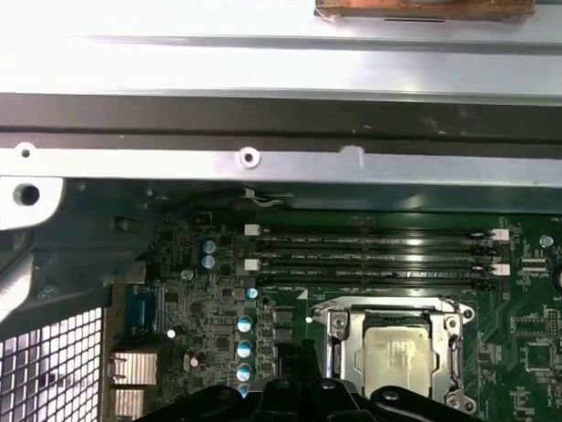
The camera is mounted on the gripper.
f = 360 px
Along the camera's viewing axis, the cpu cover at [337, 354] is 21.6 centimeters out.
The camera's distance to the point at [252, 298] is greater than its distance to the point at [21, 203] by 14.0 centimeters.
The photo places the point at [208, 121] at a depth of 8.0 centimeters.
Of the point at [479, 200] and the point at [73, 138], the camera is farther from the point at [479, 200].
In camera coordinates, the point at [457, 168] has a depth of 8.1 centimeters.
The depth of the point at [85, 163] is 8.0 centimeters.
